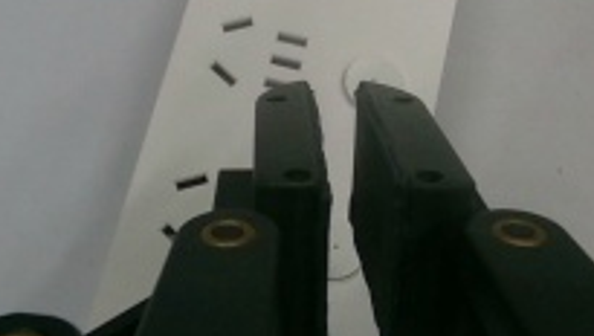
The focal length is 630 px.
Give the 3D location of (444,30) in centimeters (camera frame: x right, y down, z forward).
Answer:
(3.9, -3.6, 16.6)

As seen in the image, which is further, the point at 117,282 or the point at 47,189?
the point at 47,189

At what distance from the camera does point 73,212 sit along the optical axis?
180 mm

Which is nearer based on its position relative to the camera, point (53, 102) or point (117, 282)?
point (117, 282)

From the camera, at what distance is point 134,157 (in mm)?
185

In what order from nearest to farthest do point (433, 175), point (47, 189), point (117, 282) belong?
point (433, 175)
point (117, 282)
point (47, 189)

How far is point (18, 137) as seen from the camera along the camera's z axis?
0.606ft

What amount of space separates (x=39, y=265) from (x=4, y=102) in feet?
0.165

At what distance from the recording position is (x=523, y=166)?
0.188m

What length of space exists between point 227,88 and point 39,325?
103 mm

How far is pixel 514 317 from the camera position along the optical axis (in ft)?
0.204

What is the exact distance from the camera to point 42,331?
0.064 meters

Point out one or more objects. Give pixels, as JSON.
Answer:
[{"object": "round button", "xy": [372, 70]}]

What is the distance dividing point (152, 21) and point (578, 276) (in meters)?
0.159

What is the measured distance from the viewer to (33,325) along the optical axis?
0.064m

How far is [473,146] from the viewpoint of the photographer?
7.43 inches

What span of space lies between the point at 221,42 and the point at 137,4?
0.048 m

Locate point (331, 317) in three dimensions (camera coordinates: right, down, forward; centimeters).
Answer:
(0.8, 3.5, 14.7)
